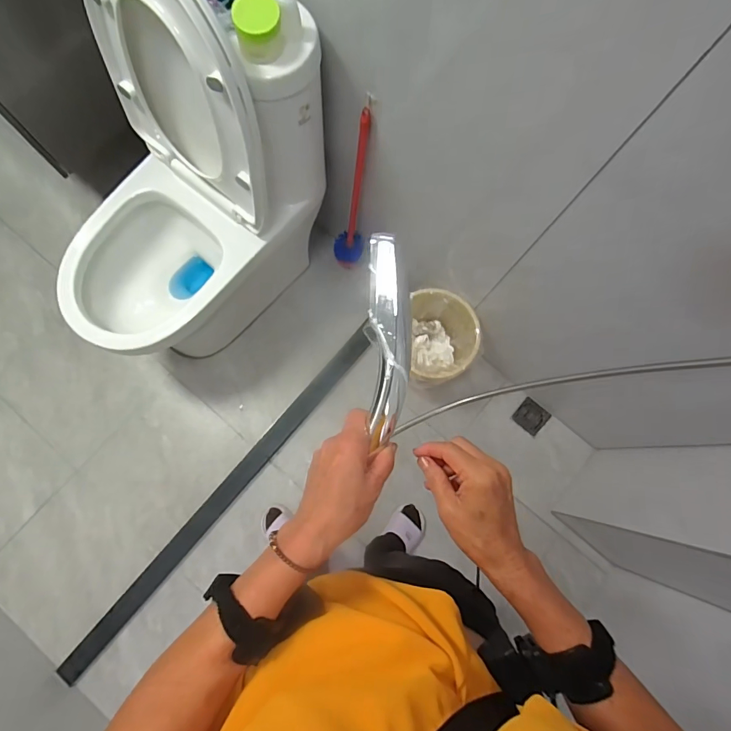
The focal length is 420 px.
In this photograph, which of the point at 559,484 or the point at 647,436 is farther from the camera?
the point at 559,484

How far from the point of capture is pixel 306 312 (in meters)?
1.454

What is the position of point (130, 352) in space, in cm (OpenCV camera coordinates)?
(-56.0, -3.0, 97.1)

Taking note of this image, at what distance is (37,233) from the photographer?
4.600 ft

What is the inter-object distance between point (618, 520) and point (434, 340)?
69.6 cm

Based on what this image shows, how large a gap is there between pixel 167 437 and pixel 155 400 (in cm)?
12.3

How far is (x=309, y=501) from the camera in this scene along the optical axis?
342 mm

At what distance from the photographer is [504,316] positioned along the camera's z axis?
3.677 ft

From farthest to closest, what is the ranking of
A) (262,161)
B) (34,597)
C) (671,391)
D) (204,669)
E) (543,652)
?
(34,597) → (671,391) → (262,161) → (543,652) → (204,669)

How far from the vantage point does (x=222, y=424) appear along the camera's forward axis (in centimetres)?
129.6

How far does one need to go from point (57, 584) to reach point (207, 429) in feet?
1.994

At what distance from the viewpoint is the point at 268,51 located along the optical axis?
2.235 ft

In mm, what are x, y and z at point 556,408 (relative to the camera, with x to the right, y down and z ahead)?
(581, 133, 1299)

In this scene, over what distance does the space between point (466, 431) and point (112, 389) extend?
1.149m

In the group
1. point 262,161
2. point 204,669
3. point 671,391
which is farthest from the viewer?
point 671,391

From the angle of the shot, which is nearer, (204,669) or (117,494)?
(204,669)

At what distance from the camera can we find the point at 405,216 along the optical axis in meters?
1.161

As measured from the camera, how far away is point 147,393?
1.304 m

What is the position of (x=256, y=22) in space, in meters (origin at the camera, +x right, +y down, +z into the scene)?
(-0.166, -0.513, 0.652)

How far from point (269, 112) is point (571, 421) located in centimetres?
111.8

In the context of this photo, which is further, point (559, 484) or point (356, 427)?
point (559, 484)

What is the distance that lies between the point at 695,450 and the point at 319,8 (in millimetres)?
1163

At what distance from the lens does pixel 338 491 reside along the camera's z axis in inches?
13.25
